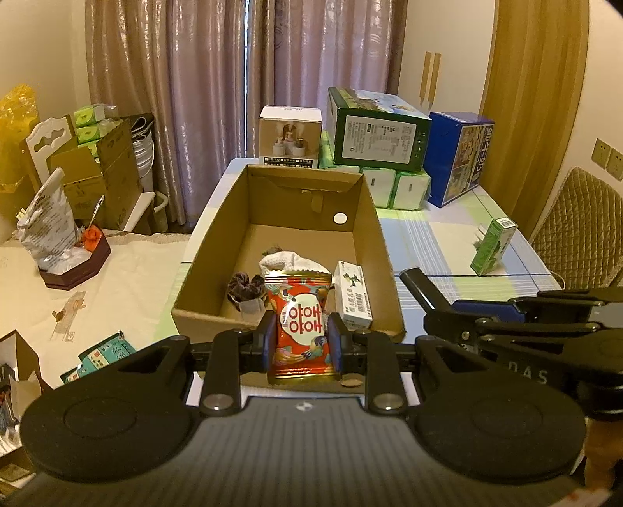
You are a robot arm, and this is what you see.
Find which of the red snack packet at (301, 332) and the surface at (208, 255) lies farther from the camera.
a) the red snack packet at (301, 332)
b) the surface at (208, 255)
b) the surface at (208, 255)
Is it the case that the surface at (419, 169) is closer to the camera than the surface at (230, 20)?
a) Yes
b) No
a) Yes
Estimate, in the real 3D scene, the distance from the red snack packet at (301, 332) to the surface at (513, 328).
a) 11.0cm
b) 7.7cm
a) 11.0cm
how far away is the surface at (513, 328) from the camera in this shot
a) 4.2cm
b) 18.0cm
c) 11.0cm
d) 6.8cm
c) 11.0cm
Estimate the camera's range to the surface at (66, 325).
a) 134.0cm
b) 62.0cm
b) 62.0cm
How far does the surface at (77, 212) lie from the point of view of this shot?
a) 182.8cm
b) 90.6cm
b) 90.6cm
What's the distance to the surface at (100, 47) from the camera position?
a) 162.3cm
b) 110.8cm
b) 110.8cm
